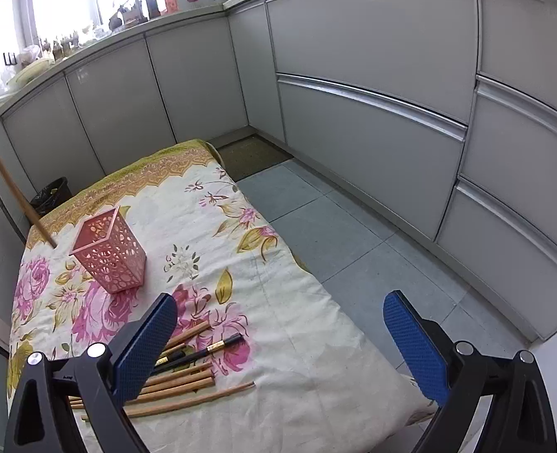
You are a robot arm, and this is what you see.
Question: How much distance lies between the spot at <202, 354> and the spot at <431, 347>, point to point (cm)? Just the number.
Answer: 24.8

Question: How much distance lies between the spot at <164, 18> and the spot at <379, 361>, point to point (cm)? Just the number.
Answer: 133.5

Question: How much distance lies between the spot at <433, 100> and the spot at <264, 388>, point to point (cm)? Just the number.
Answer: 56.4

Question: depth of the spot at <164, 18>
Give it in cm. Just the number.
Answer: 77.2

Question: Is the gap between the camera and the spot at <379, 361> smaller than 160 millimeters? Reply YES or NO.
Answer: NO

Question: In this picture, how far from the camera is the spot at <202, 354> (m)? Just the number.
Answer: 0.251

